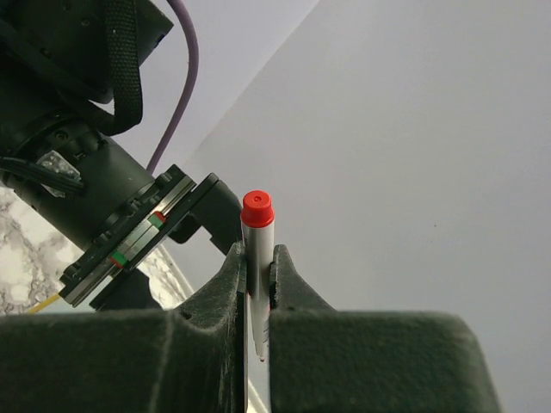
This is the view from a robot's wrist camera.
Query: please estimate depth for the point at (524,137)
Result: That's 0.590 m.
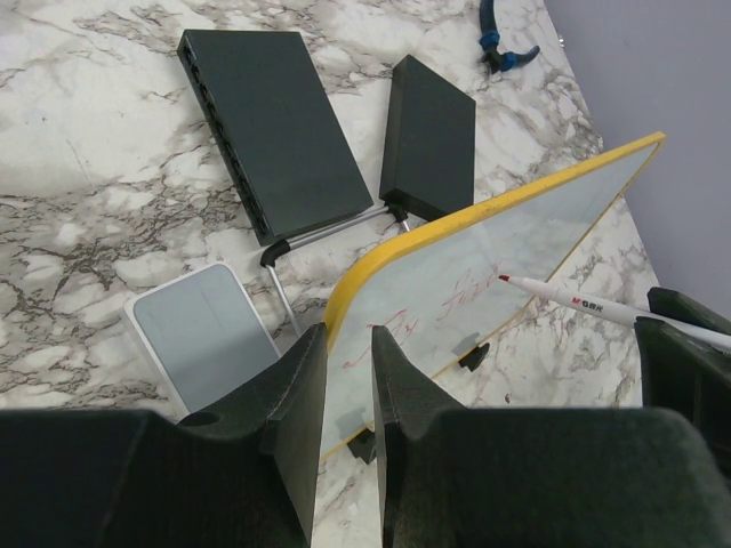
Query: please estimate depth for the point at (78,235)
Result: That's 0.265 m.
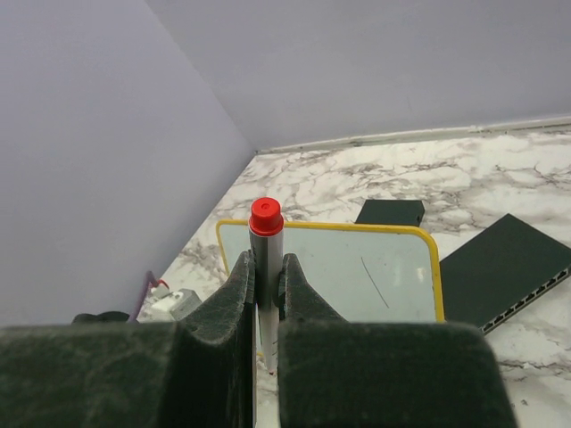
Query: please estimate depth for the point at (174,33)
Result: That's 0.861 m.
